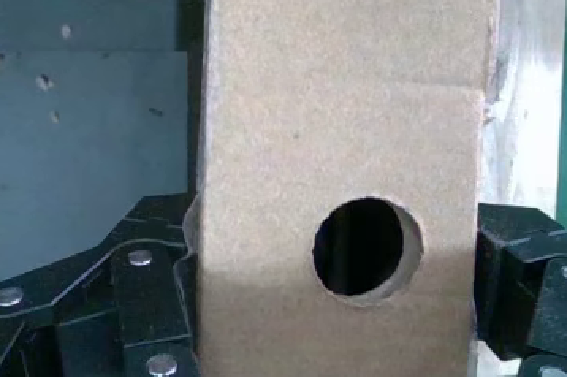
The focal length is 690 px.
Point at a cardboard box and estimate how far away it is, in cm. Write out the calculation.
Location: (353, 5)
Edges: (202, 116), (481, 130)
Size in pixels = sqrt((481 - 202)^2 + (130 - 116)^2) = 279 px
Physical size: about 5.0 cm
Depth = focal length * physical size / size in pixels = 690 * 5.0 / 279 = 12.4 cm
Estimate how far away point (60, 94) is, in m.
0.407
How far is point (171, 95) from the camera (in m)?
0.418
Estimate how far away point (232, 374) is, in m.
0.125
